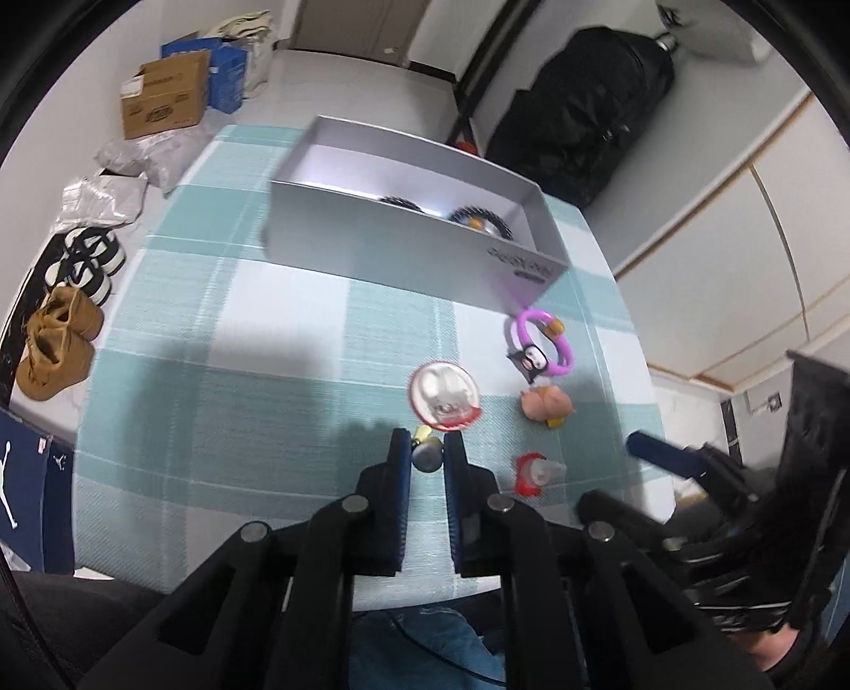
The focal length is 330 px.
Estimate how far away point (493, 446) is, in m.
0.182
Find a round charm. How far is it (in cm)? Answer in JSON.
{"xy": [444, 396], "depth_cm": 18.3}
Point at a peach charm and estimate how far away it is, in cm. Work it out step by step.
Position in the image: (546, 404)
Endpoints: (528, 420), (561, 389)
Apparent size = √((561 - 528)² + (420 - 389)²) = 45 px
Real size ≈ 2.8 cm
Depth = focal length × real size / apparent size = 330 × 2.8 / 45 = 20.5 cm
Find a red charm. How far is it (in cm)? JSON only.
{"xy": [534, 474], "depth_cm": 16.9}
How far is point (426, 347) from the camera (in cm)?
19.6
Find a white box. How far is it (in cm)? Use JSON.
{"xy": [404, 234], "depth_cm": 16.6}
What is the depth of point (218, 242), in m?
0.173
